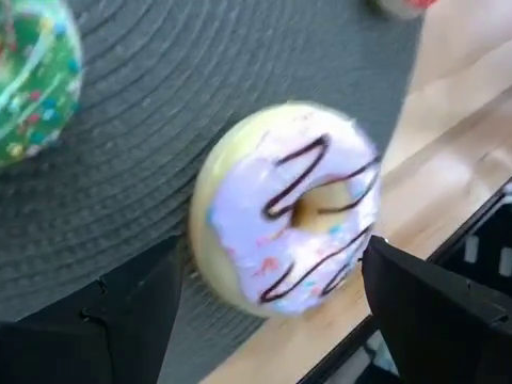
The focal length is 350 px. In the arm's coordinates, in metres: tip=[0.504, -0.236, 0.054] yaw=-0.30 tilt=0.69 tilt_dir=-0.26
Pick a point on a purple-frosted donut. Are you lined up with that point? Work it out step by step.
Purple-frosted donut: at (288, 222)
Where the gripper would land if it went straight down: (255, 243)
Gap right in the image: about 0.016 m
Gap up in the image: about 0.003 m
Image right, in the arm's axes = (cos(yaw), sin(yaw)) = (cos(-0.30), sin(-0.30)) = (0.955, -0.296)
Image up, in the arm's axes = (-sin(yaw), cos(yaw)) = (0.296, 0.955)
Move = gap right * image right + gap up * image up = 0.016 * (0.955, -0.296) + 0.003 * (0.296, 0.955) = (0.016, -0.002) m
New position = tip + move = (0.504, -0.236) + (0.016, -0.002) = (0.520, -0.238) m
Length of the move = sqrt(0.016^2 + (-0.002)^2) = 0.016 m
Lined up (within 0.02 m)? 0.016 < 0.02, so yes
